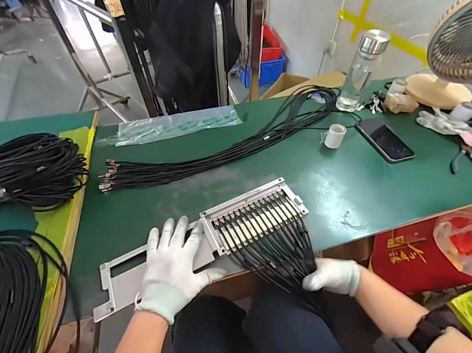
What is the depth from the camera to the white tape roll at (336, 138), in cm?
59.3
